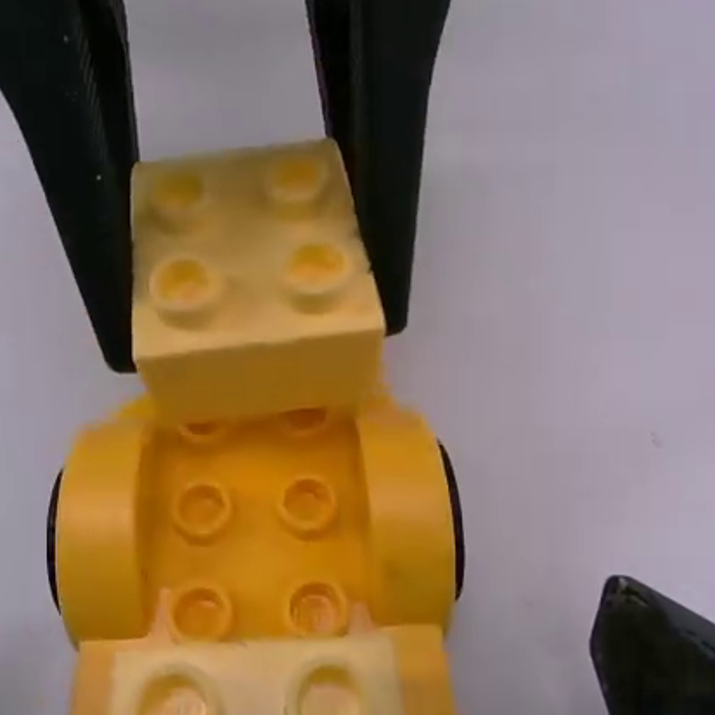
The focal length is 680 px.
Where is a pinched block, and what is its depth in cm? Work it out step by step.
Pixel: (253, 241)
Endpoints: (236, 149), (267, 414)
Apparent size = √((267 - 236)² + (414 - 149)²) = 267 px
Actual size ≈ 3.9 cm
Distance = focal length · actual size / apparent size = 680 · 3.9 / 267 = 9.9 cm
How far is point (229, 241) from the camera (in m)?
0.093
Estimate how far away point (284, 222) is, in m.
0.094
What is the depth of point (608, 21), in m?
0.231
